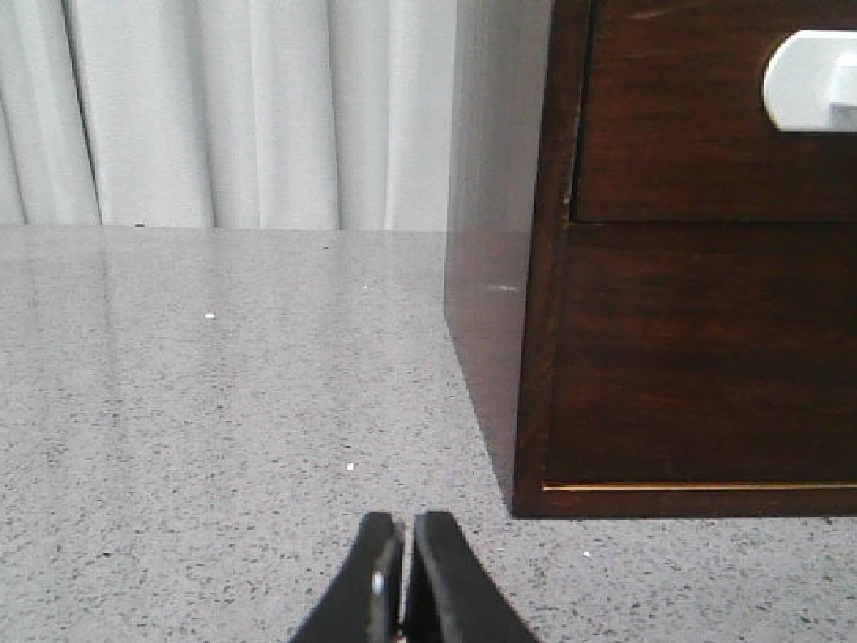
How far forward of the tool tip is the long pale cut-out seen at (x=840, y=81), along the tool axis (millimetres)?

157 millimetres

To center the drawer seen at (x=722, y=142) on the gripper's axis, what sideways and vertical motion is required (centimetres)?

right: 10.6 centimetres / up: 4.5 centimetres

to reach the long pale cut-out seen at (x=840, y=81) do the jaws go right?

yes

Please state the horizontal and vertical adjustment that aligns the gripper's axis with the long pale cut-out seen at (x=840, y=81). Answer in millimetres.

right: 137 millimetres / up: 64 millimetres

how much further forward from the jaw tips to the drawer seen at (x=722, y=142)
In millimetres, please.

164 millimetres

